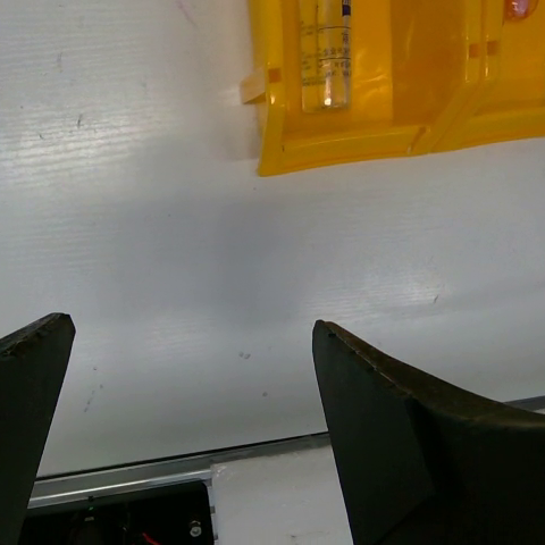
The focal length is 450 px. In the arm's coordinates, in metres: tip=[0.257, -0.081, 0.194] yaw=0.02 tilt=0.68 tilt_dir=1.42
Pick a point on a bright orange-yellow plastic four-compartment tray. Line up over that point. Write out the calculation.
Bright orange-yellow plastic four-compartment tray: pixel (451, 74)
Where the gripper would land: (167, 245)
Error right in the picture ≈ 0.162 m
Error up in the picture ≈ 0.109 m
Picture right, in the arm's axes = (cos(yaw), sin(yaw)) = (cos(0.02), sin(0.02)) = (1.000, 0.020)
Picture up, in the arm's axes = (-sin(yaw), cos(yaw)) = (-0.020, 1.000)
Move = error right × picture right + error up × picture up = 0.162 × (1.000, 0.020) + 0.109 × (-0.020, 1.000) = (0.160, 0.112) m
Goal = tip + move = (0.257, -0.081) + (0.160, 0.112) = (0.417, 0.031) m
Distance to move = √(0.160² + 0.112²) = 0.195 m
Already lined up (within 0.02 m)? 0.195 ≥ 0.02, so no
